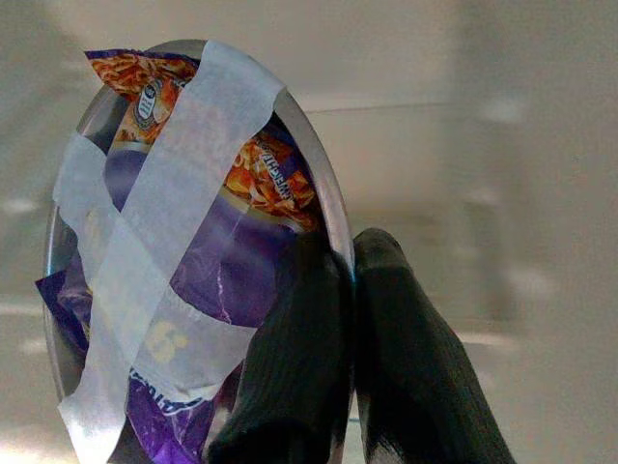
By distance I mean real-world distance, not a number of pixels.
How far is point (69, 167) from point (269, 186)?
0.338ft

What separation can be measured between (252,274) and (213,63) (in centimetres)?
5.8

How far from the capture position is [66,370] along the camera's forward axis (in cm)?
16.5

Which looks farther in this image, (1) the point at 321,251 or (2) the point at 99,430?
(2) the point at 99,430

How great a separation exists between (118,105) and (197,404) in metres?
0.109

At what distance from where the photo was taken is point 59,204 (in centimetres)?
16.3

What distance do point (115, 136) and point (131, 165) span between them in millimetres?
16

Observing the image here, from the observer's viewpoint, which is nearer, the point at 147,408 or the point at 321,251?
the point at 321,251

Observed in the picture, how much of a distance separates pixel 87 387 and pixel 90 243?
5.3cm

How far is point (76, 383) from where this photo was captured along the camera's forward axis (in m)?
0.167

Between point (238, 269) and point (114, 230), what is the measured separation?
0.168ft

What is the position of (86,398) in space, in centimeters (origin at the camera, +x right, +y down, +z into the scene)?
(-8.3, 6.4, 14.4)

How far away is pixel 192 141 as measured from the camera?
0.109 m

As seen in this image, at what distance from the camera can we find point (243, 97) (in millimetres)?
100

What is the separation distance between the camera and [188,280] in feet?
0.375

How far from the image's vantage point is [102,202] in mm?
136

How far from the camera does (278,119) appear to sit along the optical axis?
0.099m

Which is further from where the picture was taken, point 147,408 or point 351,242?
point 147,408

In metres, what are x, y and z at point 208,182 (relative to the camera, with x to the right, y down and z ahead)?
(-0.028, -0.012, 0.109)

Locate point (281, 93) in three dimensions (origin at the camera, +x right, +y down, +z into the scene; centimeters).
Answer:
(-0.7, -3.3, 9.6)

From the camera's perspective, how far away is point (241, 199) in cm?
10.6
